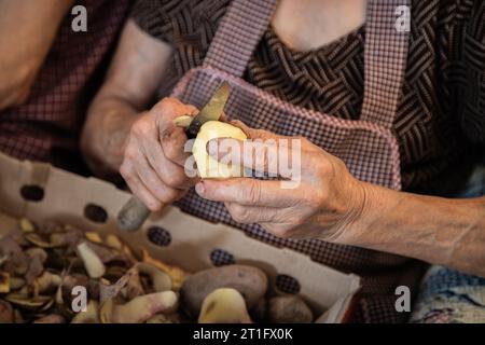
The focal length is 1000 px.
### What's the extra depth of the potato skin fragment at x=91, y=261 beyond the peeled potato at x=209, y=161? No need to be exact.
Depth-wise, the potato skin fragment at x=91, y=261 exceeds the peeled potato at x=209, y=161 by 15 cm.

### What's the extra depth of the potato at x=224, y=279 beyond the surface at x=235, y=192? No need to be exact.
Depth-wise, the potato at x=224, y=279 exceeds the surface at x=235, y=192 by 17 cm.

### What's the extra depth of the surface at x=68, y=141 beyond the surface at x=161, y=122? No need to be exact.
Depth-wise, the surface at x=68, y=141 exceeds the surface at x=161, y=122 by 31 cm.

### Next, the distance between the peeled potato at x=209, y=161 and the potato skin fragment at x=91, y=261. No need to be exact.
The distance of the peeled potato at x=209, y=161 from the potato skin fragment at x=91, y=261 is about 22 cm.

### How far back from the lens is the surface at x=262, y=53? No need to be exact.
Along the camera's viewing axis, the surface at x=262, y=53 is 106 cm out.

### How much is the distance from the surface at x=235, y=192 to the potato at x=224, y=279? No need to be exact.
The distance of the surface at x=235, y=192 from the potato at x=224, y=279 is about 19 cm.

